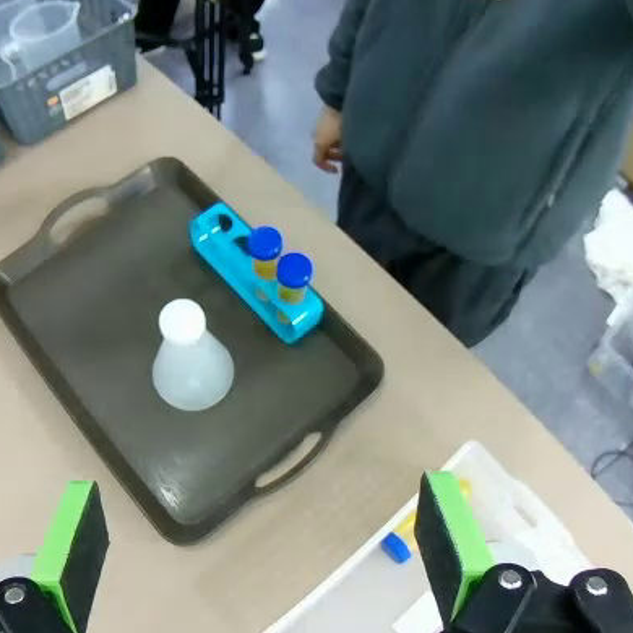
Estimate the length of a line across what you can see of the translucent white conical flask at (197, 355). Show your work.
Real size ≈ 7.1 cm
Edge pixels: (158, 355), (229, 355)
Apparent size = 229 − 158 = 71 px
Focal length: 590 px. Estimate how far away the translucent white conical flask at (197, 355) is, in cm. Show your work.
Distance = focal length × real size / apparent size = 590 × 7.1 / 71 = 59.0 cm
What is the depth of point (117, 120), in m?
0.780
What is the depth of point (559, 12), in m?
0.421
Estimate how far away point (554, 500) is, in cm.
56.7
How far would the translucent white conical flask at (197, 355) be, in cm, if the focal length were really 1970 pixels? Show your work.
Distance = focal length × real size / apparent size = 1970 × 7.1 / 71 = 197.0 cm
